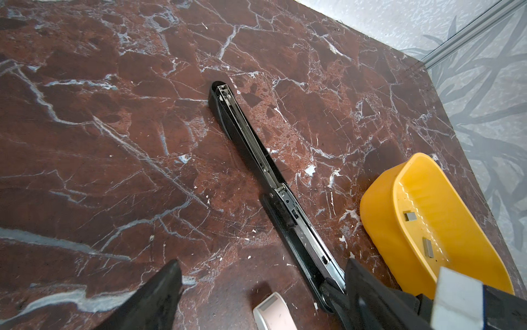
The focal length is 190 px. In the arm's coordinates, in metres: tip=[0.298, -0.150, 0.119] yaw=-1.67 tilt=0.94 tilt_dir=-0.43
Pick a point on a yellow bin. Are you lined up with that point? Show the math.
Yellow bin: pixel (423, 229)
Going straight down, the gripper lands at: (216, 260)
Gap right in the picture ≈ 0.359 m
Gap up in the picture ≈ 0.035 m
Picture right, in the arm's axes = (cos(yaw), sin(yaw)) = (cos(-1.67), sin(-1.67)) = (-0.099, -0.995)
Picture up, in the arm's axes = (-sin(yaw), cos(yaw)) = (0.995, -0.099)
Move = gap right × picture right + gap up × picture up = 0.359 × (-0.099, -0.995) + 0.035 × (0.995, -0.099) = (-0.001, -0.361) m
Goal = tip + move = (0.298, -0.150) + (-0.001, -0.361) = (0.297, -0.511) m
Distance to move = √((-0.001)² + (-0.361)²) = 0.361 m
Lined up (within 0.02 m)? 0.361 ≥ 0.02, so no
